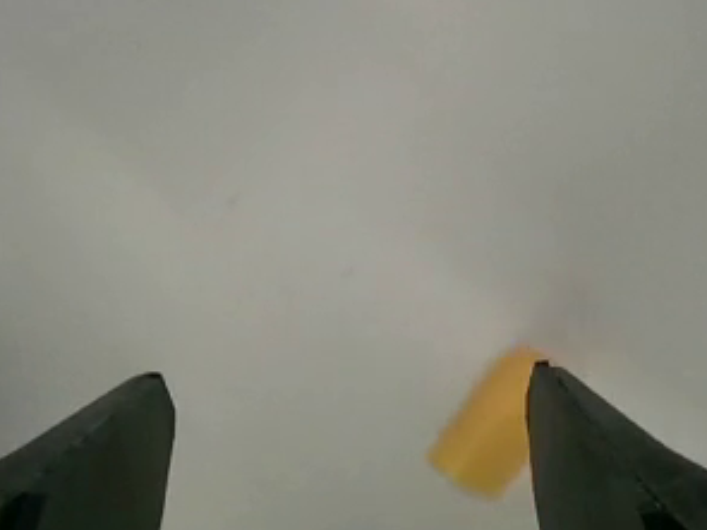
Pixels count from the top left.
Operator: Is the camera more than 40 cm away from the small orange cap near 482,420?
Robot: no
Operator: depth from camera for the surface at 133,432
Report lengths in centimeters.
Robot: 12.3 cm
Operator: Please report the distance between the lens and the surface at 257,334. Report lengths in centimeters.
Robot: 31.6 cm
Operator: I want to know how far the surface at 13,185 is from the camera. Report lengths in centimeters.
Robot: 38.6 cm
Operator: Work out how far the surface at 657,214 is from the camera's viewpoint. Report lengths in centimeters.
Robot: 25.7 cm
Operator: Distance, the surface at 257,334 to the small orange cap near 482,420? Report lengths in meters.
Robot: 0.093 m
